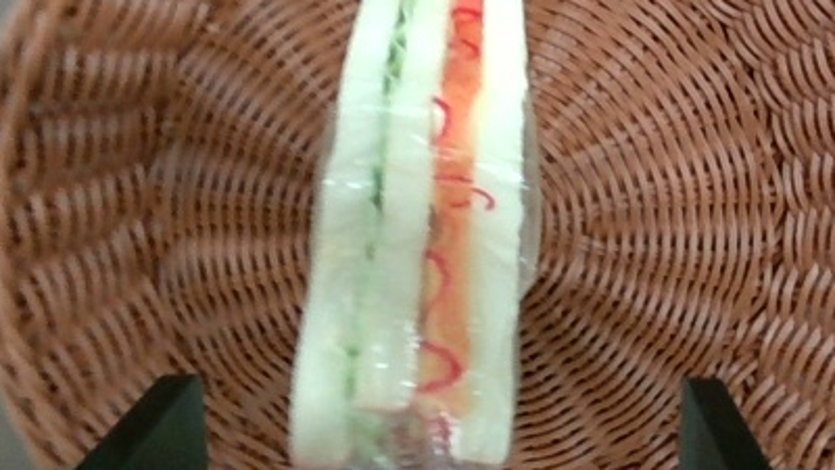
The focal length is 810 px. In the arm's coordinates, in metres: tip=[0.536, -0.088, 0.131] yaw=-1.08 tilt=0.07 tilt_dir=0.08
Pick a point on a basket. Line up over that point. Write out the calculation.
Basket: at (754, 145)
Spot straight below the gripper: (450, 371)
Error right in the picture: about 0.102 m
Error up in the picture: about 0.035 m
Picture right, in the arm's axes = (cos(yaw), sin(yaw)) = (cos(-1.08), sin(-1.08)) = (0.471, -0.882)
Picture up, in the arm's axes = (-sin(yaw), cos(yaw)) = (0.882, 0.471)
Move = error right * picture right + error up * picture up = 0.102 * (0.471, -0.882) + 0.035 * (0.882, 0.471) = (0.079, -0.073) m
New position = tip + move = (0.536, -0.088) + (0.079, -0.073) = (0.615, -0.161) m
Length of the move = sqrt(0.079^2 + (-0.073)^2) = 0.108 m
Lined up before moving (within 0.02 m)? 0.108 >= 0.02, so no
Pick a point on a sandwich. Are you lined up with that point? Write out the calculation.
Sandwich: at (422, 249)
Spot straight below the gripper: (450, 371)
Error right in the picture: about -0.006 m
Error up in the picture: about 0.025 m
Picture right, in the arm's axes = (cos(yaw), sin(yaw)) = (cos(-1.08), sin(-1.08)) = (0.471, -0.882)
Picture up, in the arm's axes = (-sin(yaw), cos(yaw)) = (0.882, 0.471)
Move = error right * picture right + error up * picture up = -0.006 * (0.471, -0.882) + 0.025 * (0.882, 0.471) = (0.019, 0.017) m
New position = tip + move = (0.536, -0.088) + (0.019, 0.017) = (0.555, -0.071) m
Length of the move = sqrt(0.019^2 + 0.017^2) = 0.025 m
Lined up (within 0.02 m)? 0.025 >= 0.02, so no
